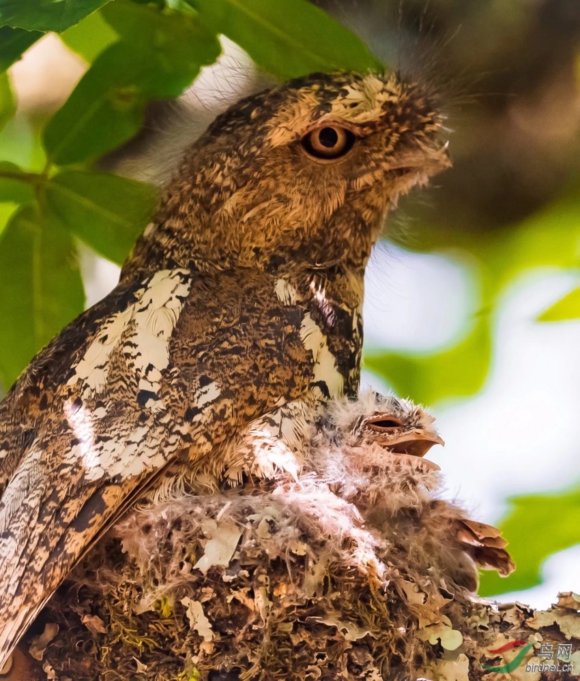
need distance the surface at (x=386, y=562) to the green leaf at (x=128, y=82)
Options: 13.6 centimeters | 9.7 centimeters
13.6 centimeters
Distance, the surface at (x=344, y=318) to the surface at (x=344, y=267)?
1.3 centimeters
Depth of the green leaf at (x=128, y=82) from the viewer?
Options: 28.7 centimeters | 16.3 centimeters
28.7 centimeters
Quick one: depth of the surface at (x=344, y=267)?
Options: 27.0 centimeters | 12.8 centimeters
27.0 centimeters
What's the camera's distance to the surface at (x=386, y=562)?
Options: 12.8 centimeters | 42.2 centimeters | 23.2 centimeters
23.2 centimeters
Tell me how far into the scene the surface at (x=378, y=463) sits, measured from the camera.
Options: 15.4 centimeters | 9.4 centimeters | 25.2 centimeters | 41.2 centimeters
25.2 centimeters
